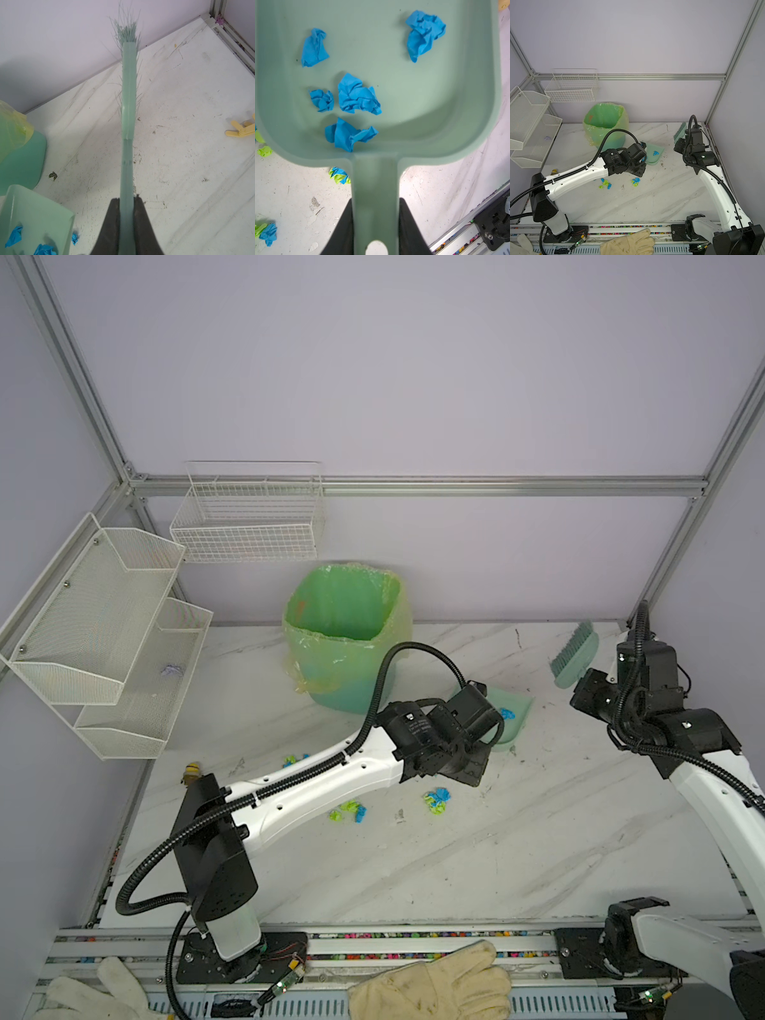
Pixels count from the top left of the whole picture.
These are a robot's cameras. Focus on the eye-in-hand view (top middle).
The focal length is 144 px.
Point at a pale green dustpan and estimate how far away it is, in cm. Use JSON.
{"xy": [420, 88], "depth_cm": 10.6}
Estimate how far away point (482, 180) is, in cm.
31.2
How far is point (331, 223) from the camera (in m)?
0.260
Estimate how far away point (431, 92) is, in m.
0.106
